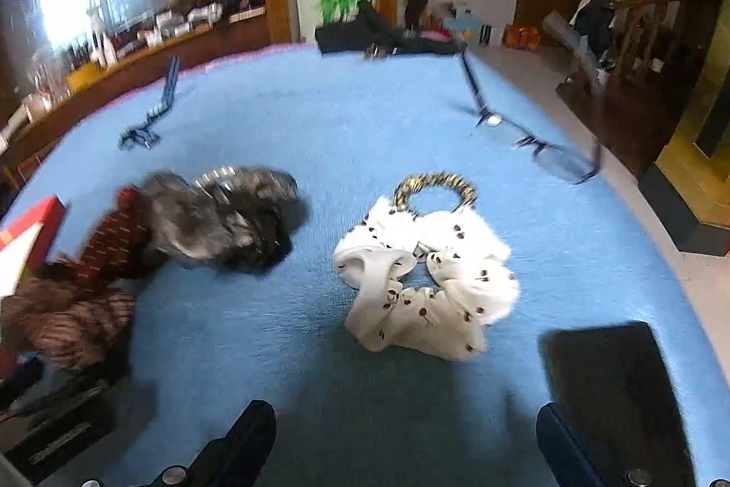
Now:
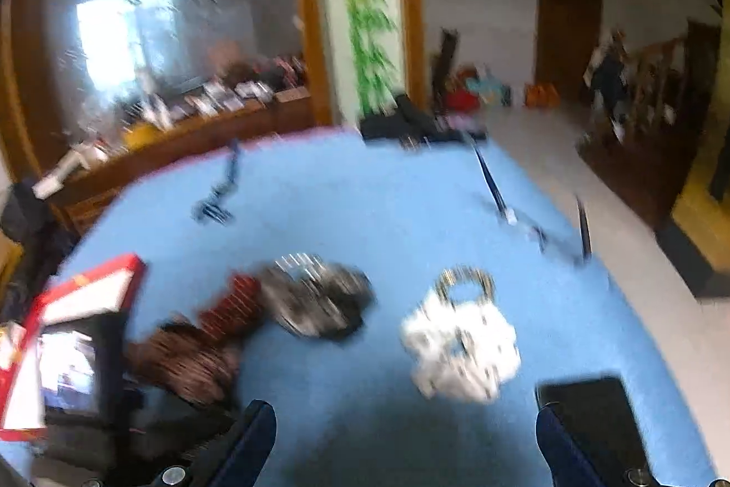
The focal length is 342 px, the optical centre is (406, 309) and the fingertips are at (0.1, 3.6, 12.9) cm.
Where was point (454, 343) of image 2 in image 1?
[413, 268]
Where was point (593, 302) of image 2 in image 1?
[607, 227]
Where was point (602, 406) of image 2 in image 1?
[628, 364]
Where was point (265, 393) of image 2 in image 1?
[157, 351]
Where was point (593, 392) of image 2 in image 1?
[617, 346]
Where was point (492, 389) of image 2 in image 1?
[474, 337]
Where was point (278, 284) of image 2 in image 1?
[167, 196]
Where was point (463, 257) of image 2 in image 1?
[435, 164]
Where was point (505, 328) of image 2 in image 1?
[492, 244]
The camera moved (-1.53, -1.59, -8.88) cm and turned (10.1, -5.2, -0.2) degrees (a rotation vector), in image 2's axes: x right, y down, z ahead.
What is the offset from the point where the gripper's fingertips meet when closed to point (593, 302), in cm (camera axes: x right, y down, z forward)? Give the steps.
Match in image 1: (607, 227)
Lens distortion: significant, but it mostly cancels in the depth
Corrected for the turn = (607, 227) rotated by (-10.1, 5.2, 0.2) degrees = (645, 287)
Disparity in x = 645 - 593 = 52 px
Pixels from centre = 645 - 406 = 239 px
Depth = (focal length * move right - pixels from centre * move ahead) / disparity = (342 * (-1.53) - 239 * (-8.88)) / 52 = (-523.26 - (-2122.32)) / 52 = 1599.06 / 52 = 30.8 cm
Right of the camera ~ 18.9 cm
Down from the camera ~ -0.7 cm
From the fingertips = (right, down, depth) - fingertips = (18.9, -0.7, 30.8) - (0.1, 3.6, 12.9) = (18.8, -4.3, 17.9) cm
Between the fingers? no
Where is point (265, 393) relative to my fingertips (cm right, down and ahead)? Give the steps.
Match in image 1: (157, 351)
Lens distortion: too large to triangulate
Depth ~ 25.4 cm
Right of the camera ~ -11.5 cm
Down from the camera ~ 6.8 cm
From the fingertips = (right, down, depth) - fingertips = (-11.5, 6.8, 25.4) - (0.1, 3.6, 12.9) = (-11.6, 3.2, 12.5) cm
Between the fingers? no
